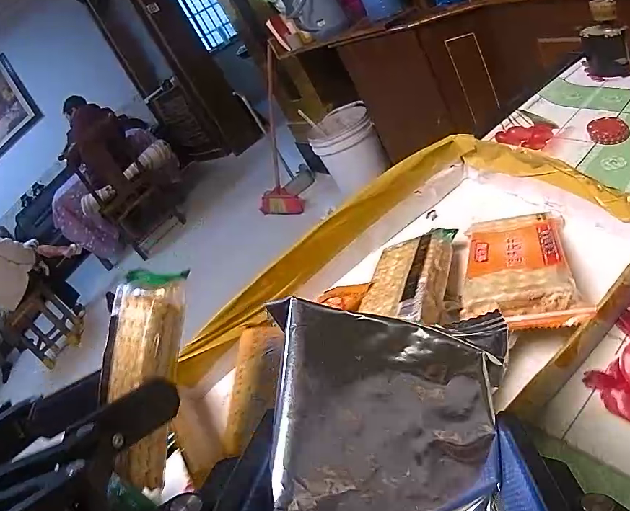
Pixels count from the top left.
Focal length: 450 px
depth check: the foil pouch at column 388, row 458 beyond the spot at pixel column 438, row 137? Nope
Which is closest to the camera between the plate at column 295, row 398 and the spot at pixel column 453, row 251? Not in view
